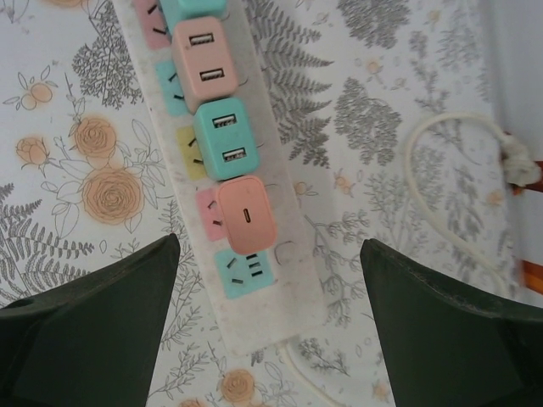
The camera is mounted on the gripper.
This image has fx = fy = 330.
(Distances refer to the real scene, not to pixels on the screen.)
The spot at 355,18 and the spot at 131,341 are 27 cm apart.
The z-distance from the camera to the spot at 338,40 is 26 cm.
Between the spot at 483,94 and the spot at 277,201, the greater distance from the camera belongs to the spot at 483,94.
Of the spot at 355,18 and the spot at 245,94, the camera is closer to the spot at 245,94.
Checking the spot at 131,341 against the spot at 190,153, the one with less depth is the spot at 131,341.
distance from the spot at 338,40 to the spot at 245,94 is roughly 10 cm
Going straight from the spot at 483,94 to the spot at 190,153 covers 26 cm.
